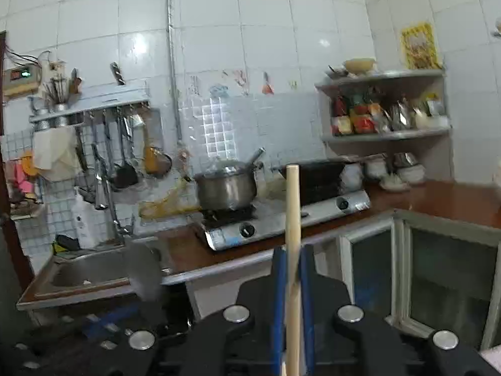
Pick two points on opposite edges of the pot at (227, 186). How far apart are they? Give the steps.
Physical size ≈ 19.0 cm
Edge pixels: (226, 160), (241, 208)
Size in pixels = √((241 − 226)² + (208 − 160)²) = 50 px
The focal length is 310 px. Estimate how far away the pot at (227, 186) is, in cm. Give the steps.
Distance from the camera = focal length × physical size / size in pixels = 310 × 19.0 / 50 = 117.8 cm
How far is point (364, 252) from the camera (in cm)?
123.7
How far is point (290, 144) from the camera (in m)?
1.692
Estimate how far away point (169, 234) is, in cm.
129.7
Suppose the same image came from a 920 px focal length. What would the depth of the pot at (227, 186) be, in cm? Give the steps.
Distance from the camera = focal length × physical size / size in pixels = 920 × 19.0 / 50 = 349.6 cm
